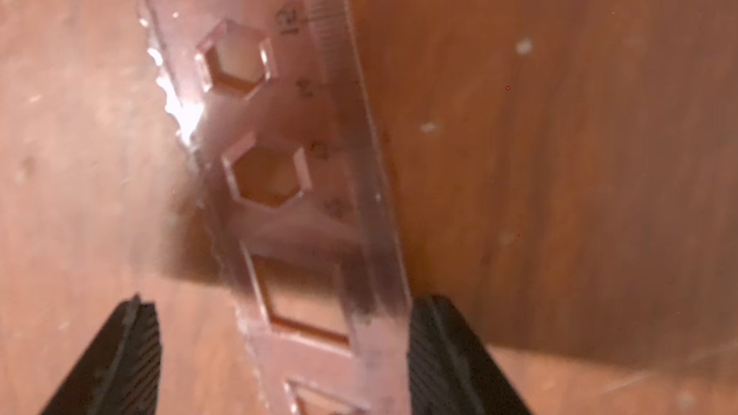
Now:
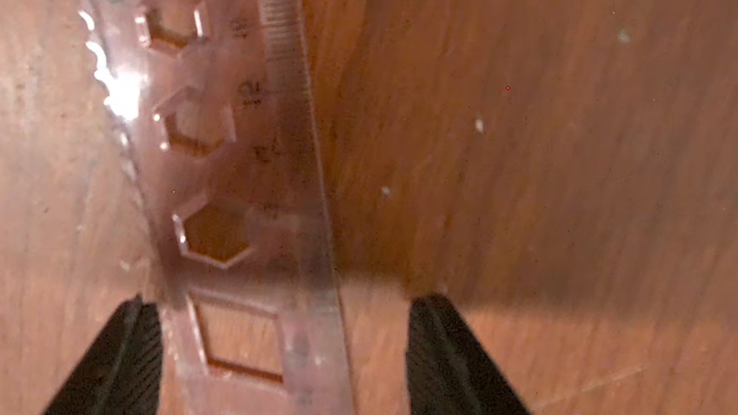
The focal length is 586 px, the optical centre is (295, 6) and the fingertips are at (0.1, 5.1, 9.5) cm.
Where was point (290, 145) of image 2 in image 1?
[333, 77]
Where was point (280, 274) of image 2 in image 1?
[335, 221]
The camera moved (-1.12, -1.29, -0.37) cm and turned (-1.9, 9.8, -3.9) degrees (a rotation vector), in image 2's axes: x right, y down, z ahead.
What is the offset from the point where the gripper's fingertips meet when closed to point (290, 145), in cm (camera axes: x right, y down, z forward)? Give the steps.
Same point in image 1: (333, 77)
Lens distortion: small
Corrected for the turn = (333, 77) rotated by (1.9, -9.8, 3.9) degrees = (228, 57)
Parallax in y = 57 − 145 = -88 px
Pixels from centre = 57 − 6 = 51 px
Depth = (focal length × move down − pixels from centre × move ahead) ÷ parallax = (586 × (-1.29) − 51 × (-0.37)) ÷ (-88) = (-755.94 − (-18.87)) ÷ (-88) = -737.07 ÷ (-88) = 8.4 cm
Right of the camera = (x − centre x) × depth ÷ focal length = (290 − 295) × 8.4 ÷ 586 = -0.1 cm
Down from the camera = (y − centre y) × depth ÷ focal length = (145 − 6) × 8.4 ÷ 586 = 2.0 cm
From the fingertips = (right, down, depth) − fingertips = (-0.1, 2.0, 8.4) − (0.1, 5.1, 9.5) = (-0.2, -3.1, -1.1) cm
Is that point where the fingertips would close? no
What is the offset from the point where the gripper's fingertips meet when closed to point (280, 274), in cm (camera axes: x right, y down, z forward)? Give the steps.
Same point in image 1: (335, 221)
Lens distortion: small
Corrected for the turn = (335, 221) rotated by (1.9, -9.8, 3.9) degrees = (221, 199)
Parallax in y = 199 − 274 = -75 px
Pixels from centre = 199 − 6 = 193 px
Depth = (focal length × move down − pixels from centre × move ahead) ÷ parallax = (586 × (-1.29) − 193 × (-0.37)) ÷ (-75) = (-755.94 − (-71.41)) ÷ (-75) = -684.53 ÷ (-75) = 9.1 cm
Right of the camera ≈ -0.2 cm
Down from the camera ≈ 3.9 cm
From the fingertips = (right, down, depth) − fingertips = (-0.2, 3.9, 9.1) − (0.1, 5.1, 9.5) = (-0.3, -1.2, -0.4) cm
Is that point where the fingertips would close? maybe
